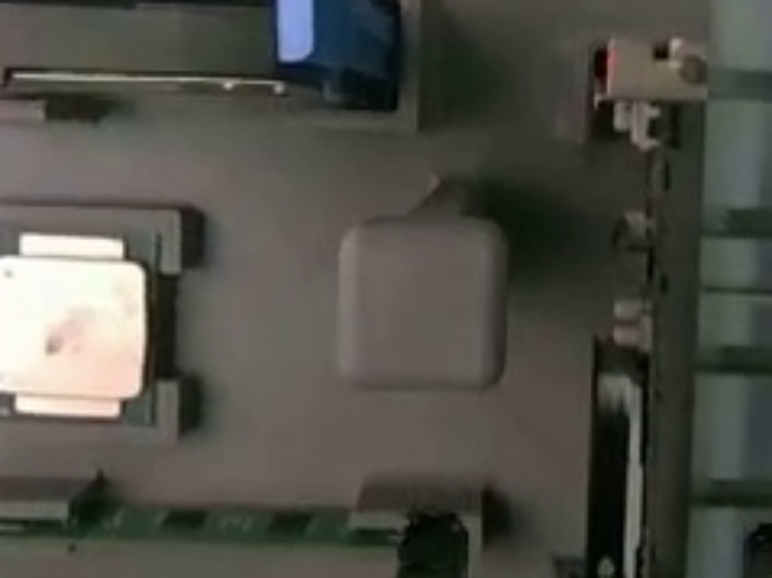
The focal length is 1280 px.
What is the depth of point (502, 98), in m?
0.36
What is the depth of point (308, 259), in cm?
35.9
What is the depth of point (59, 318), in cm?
34.2
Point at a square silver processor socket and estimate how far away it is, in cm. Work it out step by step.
Location: (69, 289)
Edges: (69, 237), (69, 418)
Apparent span = 418 - 237 = 181 px
Actual span: about 4.9 cm
Depth = focal length * actual span / apparent span = 1280 * 4.9 / 181 = 34.7 cm
